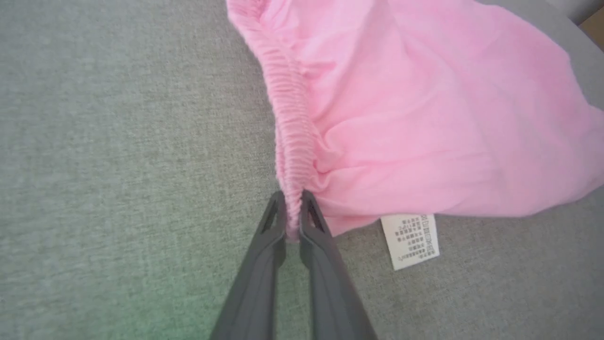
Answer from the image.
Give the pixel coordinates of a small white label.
column 410, row 241
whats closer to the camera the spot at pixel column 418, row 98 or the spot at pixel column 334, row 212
I'd say the spot at pixel column 334, row 212.
